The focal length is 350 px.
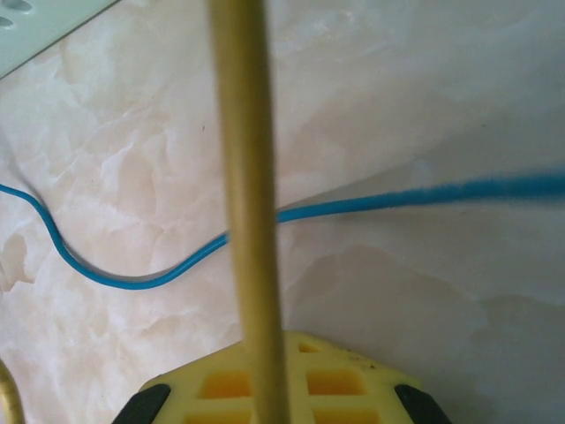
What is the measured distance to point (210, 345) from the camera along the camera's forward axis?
10.8 cm

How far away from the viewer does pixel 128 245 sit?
128mm

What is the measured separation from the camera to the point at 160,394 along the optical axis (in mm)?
61

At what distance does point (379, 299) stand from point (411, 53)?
0.057m

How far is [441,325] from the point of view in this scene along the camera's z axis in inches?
2.94

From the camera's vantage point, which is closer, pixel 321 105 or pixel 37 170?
pixel 321 105

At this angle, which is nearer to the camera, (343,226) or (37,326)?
(343,226)

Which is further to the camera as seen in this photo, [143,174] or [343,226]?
[143,174]

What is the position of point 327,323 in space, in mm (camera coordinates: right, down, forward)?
(11, 27, 88)

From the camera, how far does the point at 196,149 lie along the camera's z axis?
0.110m

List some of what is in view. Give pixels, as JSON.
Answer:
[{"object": "blue cable", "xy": [132, 279]}, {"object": "brownish-yellow cable", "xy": [247, 177]}]

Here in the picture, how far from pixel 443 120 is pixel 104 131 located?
0.399 ft

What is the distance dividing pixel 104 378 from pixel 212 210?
0.087m

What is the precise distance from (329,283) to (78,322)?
11.8 centimetres

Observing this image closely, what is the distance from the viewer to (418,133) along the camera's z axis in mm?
77

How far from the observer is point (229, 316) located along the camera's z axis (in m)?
0.104

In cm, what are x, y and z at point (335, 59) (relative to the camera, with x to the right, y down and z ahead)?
(1.3, -3.9, 8.7)

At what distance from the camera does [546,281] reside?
0.214ft
